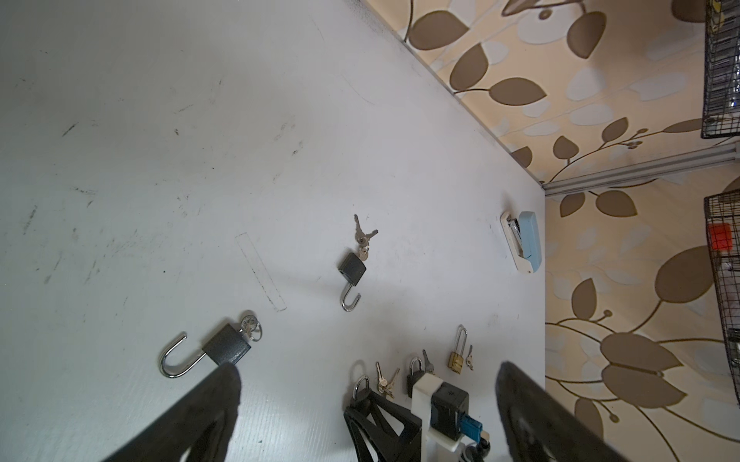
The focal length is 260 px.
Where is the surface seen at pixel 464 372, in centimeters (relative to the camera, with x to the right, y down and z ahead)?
(17.6, 24.4, 47.6)

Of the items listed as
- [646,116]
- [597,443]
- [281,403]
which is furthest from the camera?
[646,116]

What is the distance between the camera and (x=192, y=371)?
0.762 feet

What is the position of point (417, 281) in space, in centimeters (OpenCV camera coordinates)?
(7.8, 7.7, 42.3)

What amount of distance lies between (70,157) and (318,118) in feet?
0.760

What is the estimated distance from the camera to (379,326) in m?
0.367

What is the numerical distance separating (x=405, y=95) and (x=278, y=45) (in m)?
0.220

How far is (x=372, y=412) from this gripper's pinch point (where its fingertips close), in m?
0.276

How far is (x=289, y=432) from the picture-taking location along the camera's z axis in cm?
27.8

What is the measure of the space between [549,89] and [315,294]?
23.64 inches

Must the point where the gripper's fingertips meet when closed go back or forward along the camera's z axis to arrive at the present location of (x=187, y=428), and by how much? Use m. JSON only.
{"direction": "back", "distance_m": 0.026}

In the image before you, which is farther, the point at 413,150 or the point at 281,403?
the point at 413,150

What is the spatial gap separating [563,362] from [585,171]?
521mm

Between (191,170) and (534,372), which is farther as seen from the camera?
(534,372)

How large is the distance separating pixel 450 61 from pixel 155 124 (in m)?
0.506

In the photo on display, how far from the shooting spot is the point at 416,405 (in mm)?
245

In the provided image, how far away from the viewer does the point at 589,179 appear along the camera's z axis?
0.773 m

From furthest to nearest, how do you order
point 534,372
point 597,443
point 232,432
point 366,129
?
point 534,372 > point 366,129 > point 232,432 > point 597,443

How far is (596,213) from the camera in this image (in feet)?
2.511

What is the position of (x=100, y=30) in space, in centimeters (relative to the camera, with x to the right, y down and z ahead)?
(-22.7, -15.9, 21.8)

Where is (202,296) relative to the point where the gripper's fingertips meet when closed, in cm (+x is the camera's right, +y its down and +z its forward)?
(-15.6, 0.6, 14.9)

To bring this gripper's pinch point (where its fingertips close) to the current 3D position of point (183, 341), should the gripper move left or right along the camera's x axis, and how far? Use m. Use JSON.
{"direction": "left", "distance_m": 0.166}

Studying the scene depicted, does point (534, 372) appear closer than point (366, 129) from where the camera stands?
No

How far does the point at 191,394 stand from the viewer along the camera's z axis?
0.075 meters

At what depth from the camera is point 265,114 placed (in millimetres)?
297

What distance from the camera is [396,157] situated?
42.3 centimetres

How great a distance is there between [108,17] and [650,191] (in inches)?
42.73
